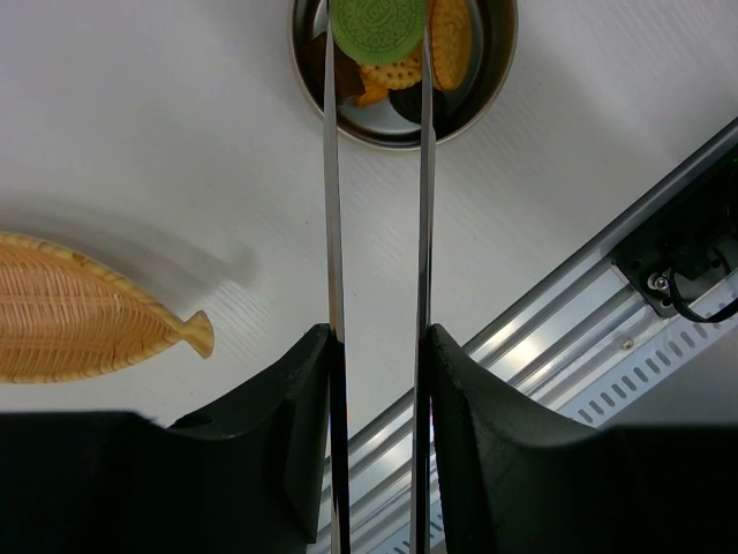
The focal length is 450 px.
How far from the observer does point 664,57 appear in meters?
0.271

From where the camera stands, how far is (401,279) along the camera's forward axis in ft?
1.045

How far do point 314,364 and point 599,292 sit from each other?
281 mm

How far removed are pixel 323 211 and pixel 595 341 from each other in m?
0.226

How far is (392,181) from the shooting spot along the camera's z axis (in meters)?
0.293

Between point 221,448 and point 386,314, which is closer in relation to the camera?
point 221,448

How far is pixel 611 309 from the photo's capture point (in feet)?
1.090

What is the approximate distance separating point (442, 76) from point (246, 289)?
0.620 feet

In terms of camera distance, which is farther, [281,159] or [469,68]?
[281,159]

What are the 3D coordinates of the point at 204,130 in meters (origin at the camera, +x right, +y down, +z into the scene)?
(-0.106, -0.091, 0.278)

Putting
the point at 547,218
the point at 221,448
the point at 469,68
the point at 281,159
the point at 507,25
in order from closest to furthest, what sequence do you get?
the point at 221,448, the point at 507,25, the point at 469,68, the point at 281,159, the point at 547,218

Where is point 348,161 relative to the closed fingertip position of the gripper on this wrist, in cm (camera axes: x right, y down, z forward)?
(-1.8, -9.4, 13.8)

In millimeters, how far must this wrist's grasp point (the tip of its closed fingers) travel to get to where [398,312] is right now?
179

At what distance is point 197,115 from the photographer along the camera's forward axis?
275 mm

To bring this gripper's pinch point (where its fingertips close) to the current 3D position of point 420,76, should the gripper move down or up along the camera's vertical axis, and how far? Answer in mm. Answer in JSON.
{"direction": "up", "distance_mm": 126}

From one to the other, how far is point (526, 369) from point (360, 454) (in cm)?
15.2

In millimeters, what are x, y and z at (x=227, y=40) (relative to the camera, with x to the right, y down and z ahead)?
(-86, -138, 260)

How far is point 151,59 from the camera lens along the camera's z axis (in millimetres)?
262

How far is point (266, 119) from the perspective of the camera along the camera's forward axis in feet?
0.908

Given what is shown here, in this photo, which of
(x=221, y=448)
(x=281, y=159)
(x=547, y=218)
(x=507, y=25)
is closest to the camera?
(x=221, y=448)

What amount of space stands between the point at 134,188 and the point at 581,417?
375 mm

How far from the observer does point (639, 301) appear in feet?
1.079

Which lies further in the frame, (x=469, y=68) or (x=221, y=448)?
(x=469, y=68)

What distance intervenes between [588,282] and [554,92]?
5.28 inches

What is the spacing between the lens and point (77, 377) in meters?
0.302

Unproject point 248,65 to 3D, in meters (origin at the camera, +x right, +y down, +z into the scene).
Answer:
(-0.075, -0.126, 0.265)

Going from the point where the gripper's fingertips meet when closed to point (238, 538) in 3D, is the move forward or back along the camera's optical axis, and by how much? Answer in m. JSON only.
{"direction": "back", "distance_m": 0.085}
